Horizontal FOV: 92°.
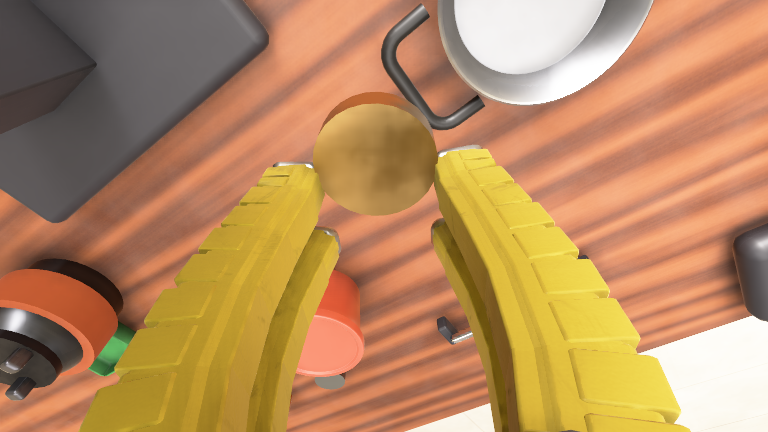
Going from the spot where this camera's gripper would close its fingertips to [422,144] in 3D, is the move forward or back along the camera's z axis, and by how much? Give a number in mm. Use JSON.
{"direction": "back", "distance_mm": 21}

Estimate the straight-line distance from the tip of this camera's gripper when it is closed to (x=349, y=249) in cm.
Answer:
23.9

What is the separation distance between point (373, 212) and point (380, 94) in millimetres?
43

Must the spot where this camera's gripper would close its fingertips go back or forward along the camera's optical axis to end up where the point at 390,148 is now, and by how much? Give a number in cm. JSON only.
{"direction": "back", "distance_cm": 2.0}

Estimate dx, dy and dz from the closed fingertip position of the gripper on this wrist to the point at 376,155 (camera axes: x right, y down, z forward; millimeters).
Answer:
(-2, -19, -18)

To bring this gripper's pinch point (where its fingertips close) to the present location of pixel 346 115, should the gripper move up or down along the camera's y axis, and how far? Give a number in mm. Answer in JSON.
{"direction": "up", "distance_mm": 30}

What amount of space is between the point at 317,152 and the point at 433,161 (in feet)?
0.132

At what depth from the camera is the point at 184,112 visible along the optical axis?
0.931ft

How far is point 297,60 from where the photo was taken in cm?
27.8

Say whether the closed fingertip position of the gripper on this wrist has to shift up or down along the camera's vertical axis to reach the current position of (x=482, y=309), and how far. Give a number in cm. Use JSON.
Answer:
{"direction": "down", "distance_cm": 3.1}

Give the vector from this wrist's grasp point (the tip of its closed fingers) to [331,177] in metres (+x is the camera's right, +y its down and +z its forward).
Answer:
(-0.018, -0.012, -0.013)

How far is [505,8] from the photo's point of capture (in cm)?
24.0

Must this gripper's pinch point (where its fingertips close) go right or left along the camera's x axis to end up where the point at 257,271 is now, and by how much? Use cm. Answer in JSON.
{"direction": "left", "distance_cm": 3.0}

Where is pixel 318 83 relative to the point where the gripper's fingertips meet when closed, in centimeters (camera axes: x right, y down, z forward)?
(-5.0, -10.0, 14.1)

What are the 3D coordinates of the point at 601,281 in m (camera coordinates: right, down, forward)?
(0.045, 0.014, 0.077)

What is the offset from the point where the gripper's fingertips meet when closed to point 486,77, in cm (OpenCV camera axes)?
(7.1, -9.2, 10.5)

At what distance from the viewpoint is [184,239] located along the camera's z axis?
0.374 metres

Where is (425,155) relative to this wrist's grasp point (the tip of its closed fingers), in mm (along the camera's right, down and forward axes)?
(15, -19, -19)

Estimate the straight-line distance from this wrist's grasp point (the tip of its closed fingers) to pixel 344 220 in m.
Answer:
0.216

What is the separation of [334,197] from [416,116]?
0.140 ft
